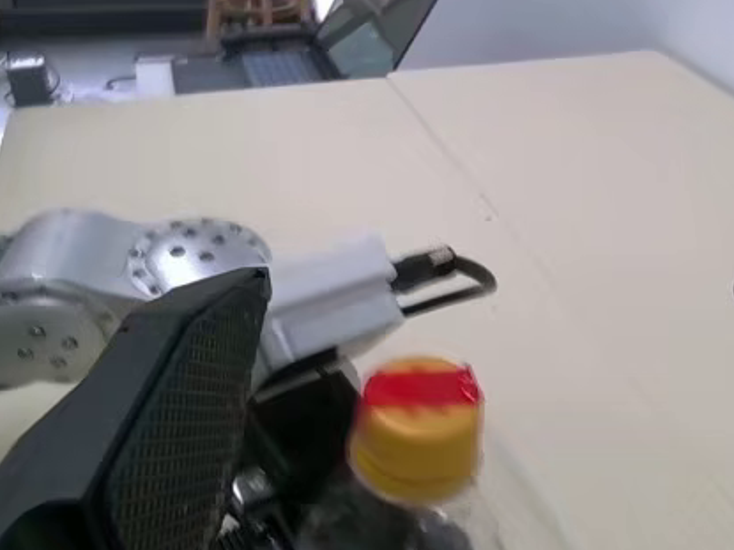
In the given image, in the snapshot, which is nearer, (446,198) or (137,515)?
(137,515)

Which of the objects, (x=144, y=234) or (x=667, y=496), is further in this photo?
(x=667, y=496)

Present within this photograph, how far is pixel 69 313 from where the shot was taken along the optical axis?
0.829 feet

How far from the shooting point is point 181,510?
0.075m

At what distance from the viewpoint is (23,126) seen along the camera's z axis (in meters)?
0.698

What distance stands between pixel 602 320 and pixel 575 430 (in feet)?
0.328

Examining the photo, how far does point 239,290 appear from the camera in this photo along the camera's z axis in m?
0.093

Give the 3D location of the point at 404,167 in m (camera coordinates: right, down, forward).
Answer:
(0.033, -0.096, 0.610)

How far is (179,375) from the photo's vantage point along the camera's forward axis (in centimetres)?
7.5

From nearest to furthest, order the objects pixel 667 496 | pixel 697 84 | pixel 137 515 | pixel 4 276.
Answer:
pixel 137 515
pixel 4 276
pixel 667 496
pixel 697 84

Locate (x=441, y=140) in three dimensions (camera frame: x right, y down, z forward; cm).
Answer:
(7.1, -12.9, 65.4)

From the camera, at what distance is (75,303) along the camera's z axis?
9.91 inches

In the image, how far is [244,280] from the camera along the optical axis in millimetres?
97

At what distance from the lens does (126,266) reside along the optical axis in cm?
25.9

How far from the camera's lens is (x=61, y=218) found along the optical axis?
0.273 metres

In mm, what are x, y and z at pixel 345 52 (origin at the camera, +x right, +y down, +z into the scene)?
(-32, -338, 1038)

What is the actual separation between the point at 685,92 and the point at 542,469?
0.584 m

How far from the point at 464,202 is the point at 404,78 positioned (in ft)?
0.854

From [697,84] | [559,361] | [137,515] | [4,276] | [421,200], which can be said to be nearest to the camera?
[137,515]

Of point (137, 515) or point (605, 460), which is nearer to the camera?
point (137, 515)

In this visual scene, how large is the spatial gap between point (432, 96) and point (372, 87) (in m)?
0.066

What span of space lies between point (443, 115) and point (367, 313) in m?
0.514
